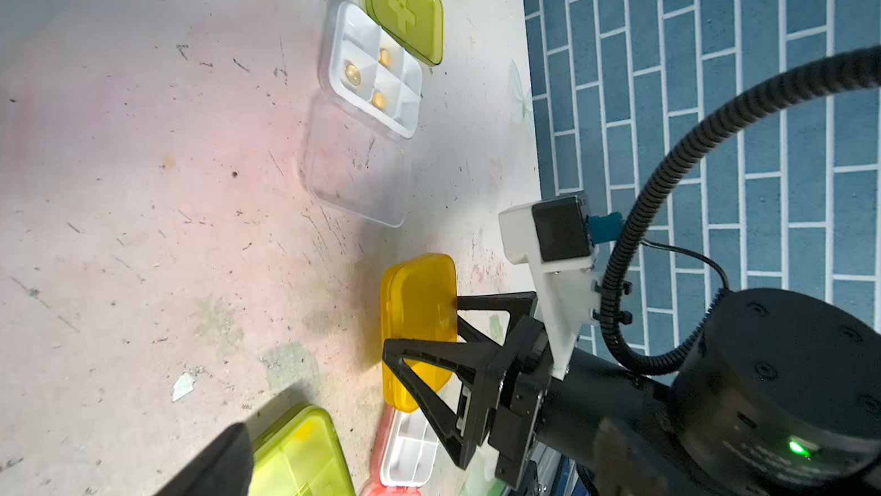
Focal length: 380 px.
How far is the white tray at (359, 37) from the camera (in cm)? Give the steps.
Actual span ≈ 9.1 cm
Opposite edges: (331, 36), (417, 115)
Span in the image = √((417 - 331)² + (115 - 36)²) = 117 px
Depth = focal length · actual span / span in the image = 380 · 9.1 / 117 = 29.6 cm
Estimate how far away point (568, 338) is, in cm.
20.0
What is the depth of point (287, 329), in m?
0.237
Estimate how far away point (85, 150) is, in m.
0.163
